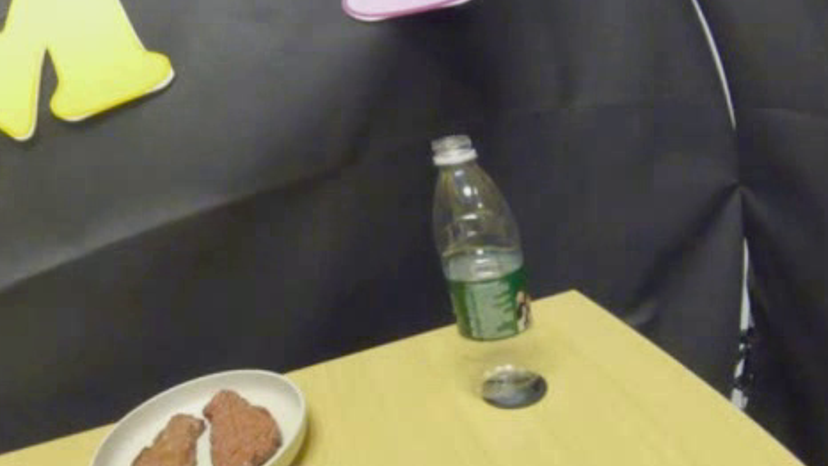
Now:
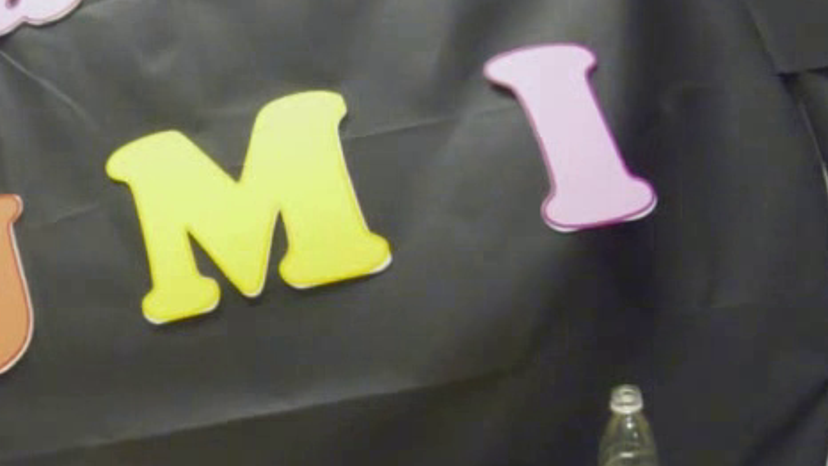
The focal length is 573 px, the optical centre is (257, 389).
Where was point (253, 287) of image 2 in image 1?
[24, 130]
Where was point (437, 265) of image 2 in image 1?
[229, 72]
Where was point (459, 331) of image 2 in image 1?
[259, 142]
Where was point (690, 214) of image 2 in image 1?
[530, 14]
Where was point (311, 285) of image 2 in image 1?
[87, 115]
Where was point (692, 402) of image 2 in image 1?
[568, 205]
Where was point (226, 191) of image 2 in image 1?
out of view
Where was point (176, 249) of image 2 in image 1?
out of view
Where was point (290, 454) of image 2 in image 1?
[88, 313]
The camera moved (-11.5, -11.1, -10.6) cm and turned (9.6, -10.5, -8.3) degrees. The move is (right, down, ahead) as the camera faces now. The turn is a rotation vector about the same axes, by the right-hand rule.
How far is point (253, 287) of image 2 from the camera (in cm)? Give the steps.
Match in image 1: (24, 130)
Lens distortion: too large to triangulate
Estimated depth ≈ 77.1 cm
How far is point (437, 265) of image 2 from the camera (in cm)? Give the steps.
Match in image 1: (229, 72)
Lens distortion: too large to triangulate
Estimated depth ≈ 70.6 cm
